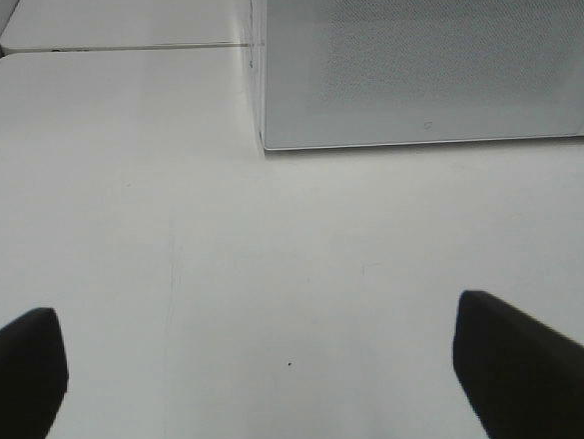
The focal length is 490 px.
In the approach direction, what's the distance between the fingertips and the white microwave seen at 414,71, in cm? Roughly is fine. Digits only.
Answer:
39
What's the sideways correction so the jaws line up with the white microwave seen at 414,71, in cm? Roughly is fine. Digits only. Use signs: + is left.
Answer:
-15
